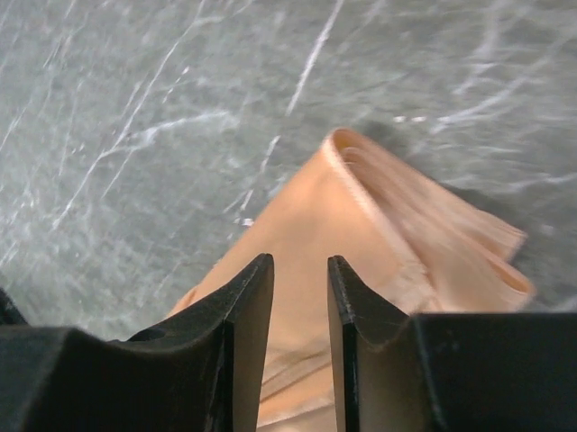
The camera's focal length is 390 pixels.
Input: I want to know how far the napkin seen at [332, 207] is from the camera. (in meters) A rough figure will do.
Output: 0.22 meters.
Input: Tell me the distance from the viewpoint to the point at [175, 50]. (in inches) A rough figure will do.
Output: 12 inches.
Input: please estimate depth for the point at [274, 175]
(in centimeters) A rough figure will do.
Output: 26 centimeters.
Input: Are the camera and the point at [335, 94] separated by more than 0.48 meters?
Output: No.
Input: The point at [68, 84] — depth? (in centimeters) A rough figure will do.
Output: 38 centimeters.
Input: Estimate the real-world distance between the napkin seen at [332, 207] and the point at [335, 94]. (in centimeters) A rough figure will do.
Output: 7 centimeters.
